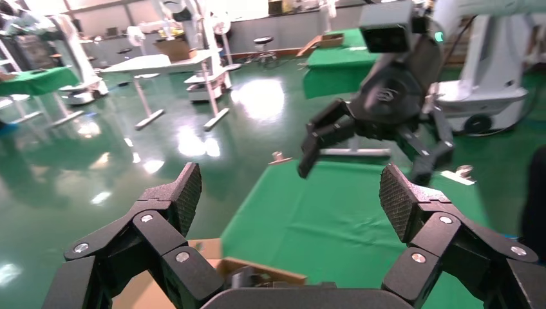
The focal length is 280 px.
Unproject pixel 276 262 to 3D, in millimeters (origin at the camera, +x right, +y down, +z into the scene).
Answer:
(6, 231, 617)

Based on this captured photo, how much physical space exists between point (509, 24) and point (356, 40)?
959 millimetres

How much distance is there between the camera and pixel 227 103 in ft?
11.983

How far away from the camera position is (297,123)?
112.64 inches

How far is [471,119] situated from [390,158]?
724mm

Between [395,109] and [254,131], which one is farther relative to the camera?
[254,131]

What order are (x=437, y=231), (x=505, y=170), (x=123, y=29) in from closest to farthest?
(x=437, y=231)
(x=505, y=170)
(x=123, y=29)

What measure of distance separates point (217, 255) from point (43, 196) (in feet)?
7.883

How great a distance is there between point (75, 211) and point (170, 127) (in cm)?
140.8

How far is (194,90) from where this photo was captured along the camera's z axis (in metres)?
3.972

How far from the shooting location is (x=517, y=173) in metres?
1.736

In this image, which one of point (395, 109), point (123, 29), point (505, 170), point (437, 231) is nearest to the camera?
point (437, 231)

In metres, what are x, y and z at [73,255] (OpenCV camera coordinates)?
(-0.063, 0.031, 0.088)

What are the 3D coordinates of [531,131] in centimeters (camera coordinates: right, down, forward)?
(193.3, -19.6, 208.3)

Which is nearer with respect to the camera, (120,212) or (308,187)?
(308,187)

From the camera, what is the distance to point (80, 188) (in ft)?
7.582

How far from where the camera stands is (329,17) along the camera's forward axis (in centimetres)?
496.6

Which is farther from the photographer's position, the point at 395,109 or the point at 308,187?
the point at 308,187

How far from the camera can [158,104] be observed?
3.946 metres

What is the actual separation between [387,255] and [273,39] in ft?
18.655

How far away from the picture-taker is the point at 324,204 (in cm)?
74.5

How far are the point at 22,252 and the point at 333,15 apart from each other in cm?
518.2

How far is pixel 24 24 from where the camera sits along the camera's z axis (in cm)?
332.9
